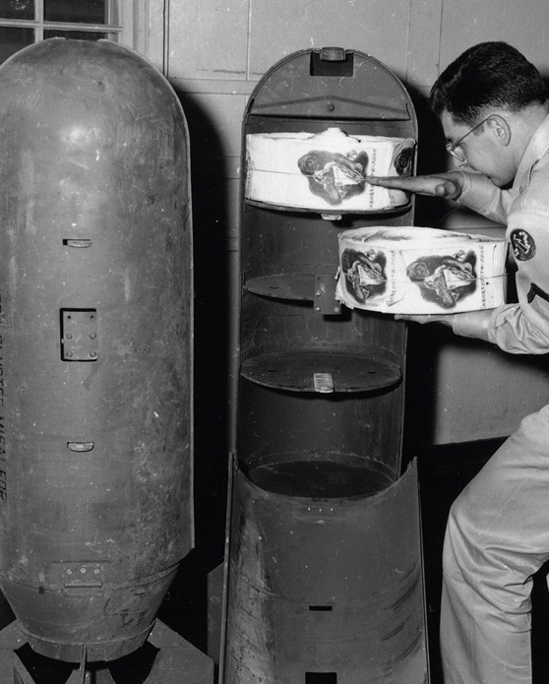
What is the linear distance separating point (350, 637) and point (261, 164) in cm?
116

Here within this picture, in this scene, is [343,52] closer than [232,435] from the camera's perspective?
Yes

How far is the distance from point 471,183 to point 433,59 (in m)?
1.62

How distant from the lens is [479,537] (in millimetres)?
2635

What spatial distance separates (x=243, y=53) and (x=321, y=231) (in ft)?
3.70

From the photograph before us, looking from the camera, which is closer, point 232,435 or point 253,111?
point 253,111

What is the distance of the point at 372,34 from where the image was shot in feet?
14.2

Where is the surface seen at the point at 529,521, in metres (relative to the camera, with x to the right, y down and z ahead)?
(0.58, 0.41, 2.59)

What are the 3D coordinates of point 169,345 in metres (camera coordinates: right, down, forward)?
(-0.23, 0.01, 2.60)

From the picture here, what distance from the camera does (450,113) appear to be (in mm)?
2643

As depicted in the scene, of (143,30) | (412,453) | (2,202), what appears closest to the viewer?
(2,202)

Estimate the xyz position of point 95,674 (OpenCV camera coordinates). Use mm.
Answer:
(-422, 785, 2712)

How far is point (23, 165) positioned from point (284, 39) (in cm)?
198

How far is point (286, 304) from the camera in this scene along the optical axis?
3333 millimetres

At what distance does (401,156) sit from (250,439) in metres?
0.97

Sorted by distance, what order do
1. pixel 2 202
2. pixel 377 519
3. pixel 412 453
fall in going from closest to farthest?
pixel 2 202 < pixel 377 519 < pixel 412 453

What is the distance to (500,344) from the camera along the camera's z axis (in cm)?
271

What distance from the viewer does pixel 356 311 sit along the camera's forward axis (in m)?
3.32

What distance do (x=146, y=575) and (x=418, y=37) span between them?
260cm

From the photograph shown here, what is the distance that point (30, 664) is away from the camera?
330 centimetres

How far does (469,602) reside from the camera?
8.82 feet

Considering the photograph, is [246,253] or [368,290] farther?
[246,253]

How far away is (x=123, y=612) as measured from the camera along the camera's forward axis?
2.67 metres
